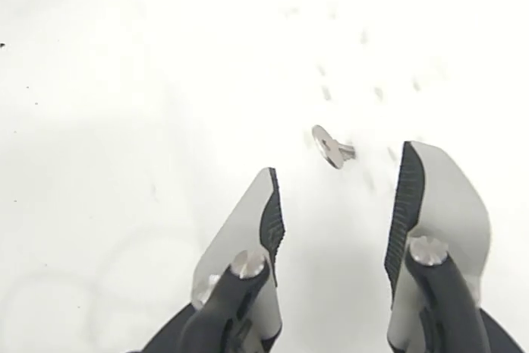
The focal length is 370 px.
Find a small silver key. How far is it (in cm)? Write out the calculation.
Pixel: (333, 147)
Opposite edges: (312, 137), (349, 160)
Size in the image = √((349 − 312)² + (160 − 137)²) = 44 px
Physical size ≈ 2.0 cm
Distance = focal length × physical size ÷ size in the image = 370 × 2.0 ÷ 44 = 16.8 cm
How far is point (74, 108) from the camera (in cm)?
19.6
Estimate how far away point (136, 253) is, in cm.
17.3
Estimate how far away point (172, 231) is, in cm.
17.2
